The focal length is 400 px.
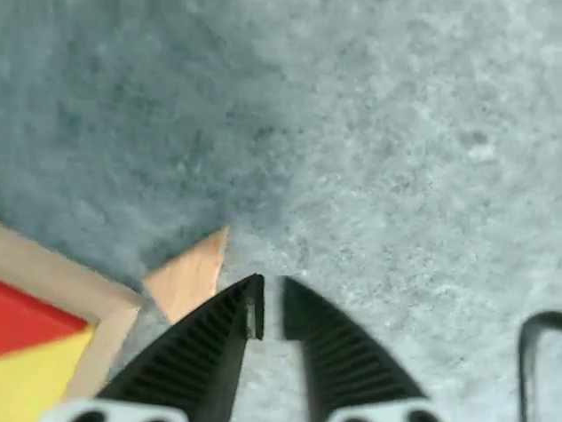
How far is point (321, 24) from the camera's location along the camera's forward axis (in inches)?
5.25

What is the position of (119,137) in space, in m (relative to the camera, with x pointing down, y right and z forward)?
(-0.025, -0.054, 0.136)

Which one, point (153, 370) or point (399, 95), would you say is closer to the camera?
point (153, 370)

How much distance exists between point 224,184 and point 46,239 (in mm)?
64

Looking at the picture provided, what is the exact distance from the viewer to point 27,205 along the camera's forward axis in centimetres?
13.8

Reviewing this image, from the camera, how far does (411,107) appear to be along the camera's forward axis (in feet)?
0.459

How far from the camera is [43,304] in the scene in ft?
0.449

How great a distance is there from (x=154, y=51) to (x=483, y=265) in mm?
140

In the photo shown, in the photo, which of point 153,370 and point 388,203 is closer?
point 153,370

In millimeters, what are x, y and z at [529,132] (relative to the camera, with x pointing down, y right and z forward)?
(-28, 90, 144)

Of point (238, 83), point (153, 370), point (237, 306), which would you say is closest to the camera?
point (153, 370)

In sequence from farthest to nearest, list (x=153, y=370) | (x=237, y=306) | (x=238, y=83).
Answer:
(x=238, y=83), (x=237, y=306), (x=153, y=370)

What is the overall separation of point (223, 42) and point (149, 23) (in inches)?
0.93

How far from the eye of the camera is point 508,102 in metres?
0.142

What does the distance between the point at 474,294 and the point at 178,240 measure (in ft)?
0.371

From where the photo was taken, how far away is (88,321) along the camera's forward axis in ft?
0.455

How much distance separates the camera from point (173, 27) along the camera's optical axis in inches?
5.14

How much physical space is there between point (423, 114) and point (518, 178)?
0.144 ft

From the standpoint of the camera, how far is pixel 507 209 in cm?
14.8

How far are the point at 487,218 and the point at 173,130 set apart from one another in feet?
0.387

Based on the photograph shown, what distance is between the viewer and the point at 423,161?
14.3 centimetres

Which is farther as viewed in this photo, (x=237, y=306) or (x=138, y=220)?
(x=138, y=220)

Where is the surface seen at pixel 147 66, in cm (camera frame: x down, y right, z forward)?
(-4.7, -4.3, 13.2)
